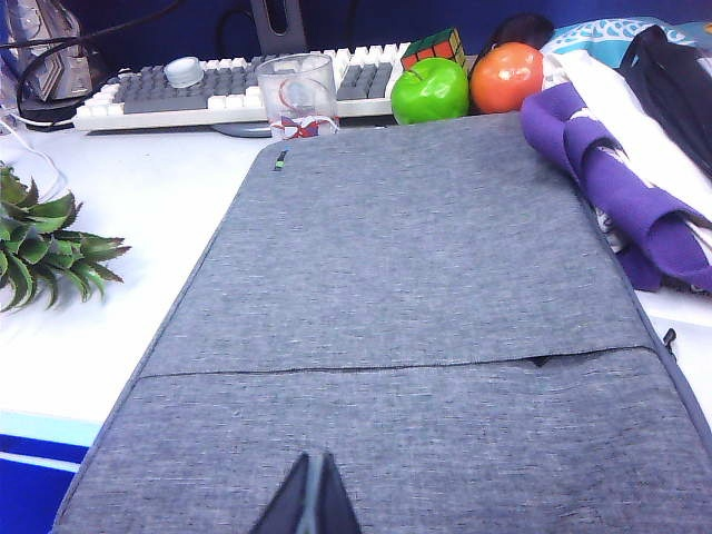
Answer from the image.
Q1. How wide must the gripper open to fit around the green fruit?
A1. 8.0 cm

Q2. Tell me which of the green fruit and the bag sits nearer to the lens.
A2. The bag

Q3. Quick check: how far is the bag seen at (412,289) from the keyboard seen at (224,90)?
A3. 46.5 cm

